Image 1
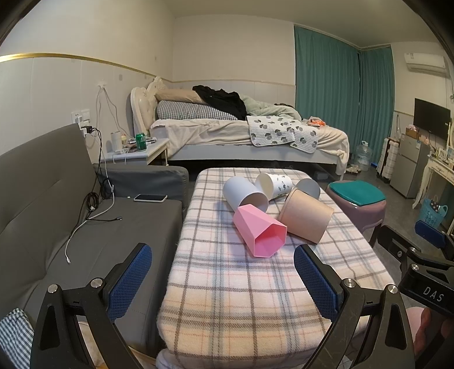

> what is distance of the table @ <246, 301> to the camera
roughly 20.4 centimetres
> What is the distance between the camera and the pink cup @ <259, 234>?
roughly 25.6 centimetres
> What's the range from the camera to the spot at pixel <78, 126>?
roughly 66.1 centimetres
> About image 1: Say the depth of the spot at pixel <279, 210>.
roughly 41.5 centimetres
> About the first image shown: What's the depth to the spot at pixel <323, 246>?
roughly 29.6 centimetres
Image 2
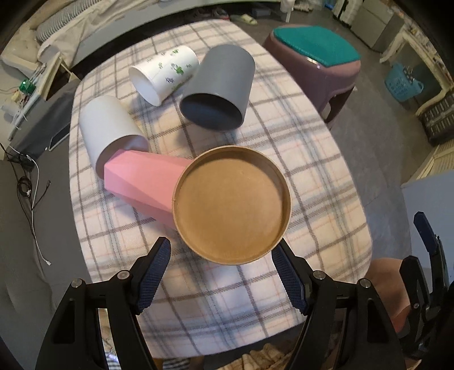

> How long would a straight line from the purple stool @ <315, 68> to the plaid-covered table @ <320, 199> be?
roughly 34.1 centimetres
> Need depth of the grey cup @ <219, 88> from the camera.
roughly 14.0 centimetres
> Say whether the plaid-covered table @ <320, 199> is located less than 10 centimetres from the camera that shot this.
no
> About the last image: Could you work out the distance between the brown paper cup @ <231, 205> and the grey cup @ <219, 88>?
roughly 10.9 centimetres
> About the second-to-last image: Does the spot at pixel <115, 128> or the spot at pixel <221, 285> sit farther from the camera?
the spot at pixel <115, 128>
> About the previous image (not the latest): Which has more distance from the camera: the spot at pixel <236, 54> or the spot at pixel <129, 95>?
the spot at pixel <236, 54>
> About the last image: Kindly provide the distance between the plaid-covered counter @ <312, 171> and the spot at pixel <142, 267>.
roughly 20.2 centimetres
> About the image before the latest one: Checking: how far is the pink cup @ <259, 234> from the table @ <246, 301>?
roughly 10.2 centimetres
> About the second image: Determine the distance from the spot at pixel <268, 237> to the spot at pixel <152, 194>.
roughly 9.7 centimetres
